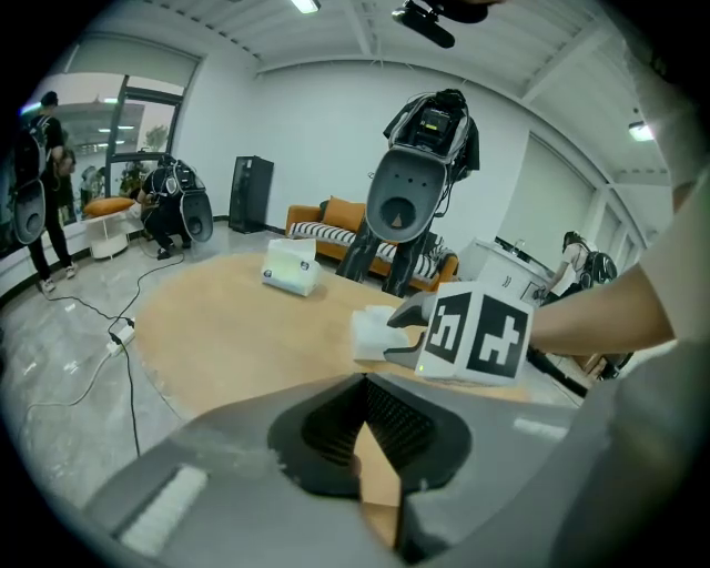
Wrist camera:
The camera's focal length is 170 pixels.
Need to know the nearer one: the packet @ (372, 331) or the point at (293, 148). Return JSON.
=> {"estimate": "packet @ (372, 331)"}
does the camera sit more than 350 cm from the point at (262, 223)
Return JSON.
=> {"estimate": false}
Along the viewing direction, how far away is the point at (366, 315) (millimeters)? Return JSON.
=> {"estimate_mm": 291}
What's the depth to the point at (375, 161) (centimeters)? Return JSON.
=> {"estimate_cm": 163.2}
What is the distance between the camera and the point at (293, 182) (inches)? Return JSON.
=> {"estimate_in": 76.7}
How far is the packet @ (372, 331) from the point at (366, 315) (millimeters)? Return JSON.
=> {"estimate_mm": 32}
